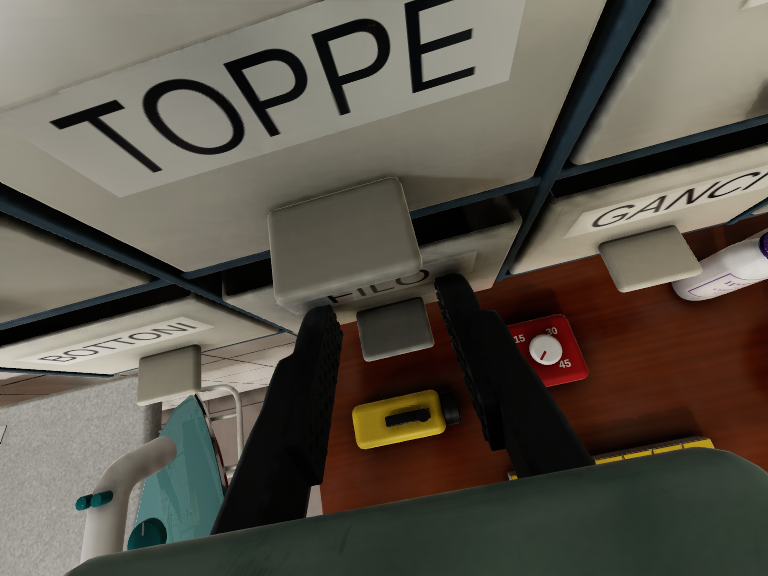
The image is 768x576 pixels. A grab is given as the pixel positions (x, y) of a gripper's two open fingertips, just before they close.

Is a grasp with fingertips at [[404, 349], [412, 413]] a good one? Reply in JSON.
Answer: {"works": false, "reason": "finger_hits_object"}

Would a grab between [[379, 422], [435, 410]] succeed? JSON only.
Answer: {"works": false, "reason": "too_narrow"}

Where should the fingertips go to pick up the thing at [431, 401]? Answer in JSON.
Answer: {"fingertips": [[401, 387], [414, 447]]}

